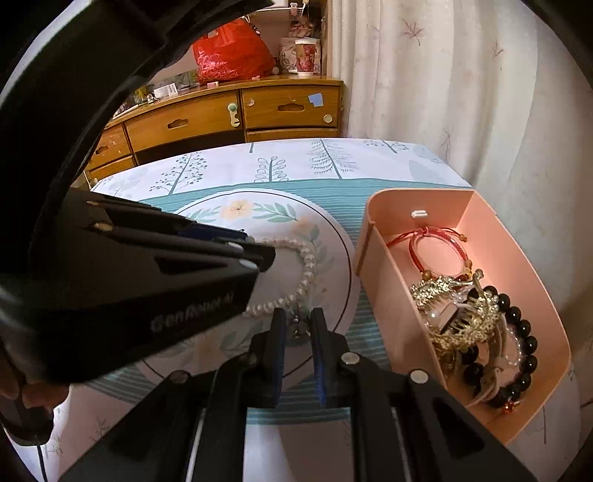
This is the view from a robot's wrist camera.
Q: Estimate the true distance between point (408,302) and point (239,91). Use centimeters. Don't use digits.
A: Eighty centimetres
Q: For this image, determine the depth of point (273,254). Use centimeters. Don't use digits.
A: Fifteen centimetres
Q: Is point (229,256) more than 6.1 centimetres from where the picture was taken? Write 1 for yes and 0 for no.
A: 1
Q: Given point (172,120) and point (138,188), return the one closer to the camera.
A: Point (138,188)
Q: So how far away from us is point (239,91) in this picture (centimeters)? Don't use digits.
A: Fifty-nine centimetres
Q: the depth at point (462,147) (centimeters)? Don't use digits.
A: Twenty-six centimetres
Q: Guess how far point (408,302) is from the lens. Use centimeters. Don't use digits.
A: Ten centimetres
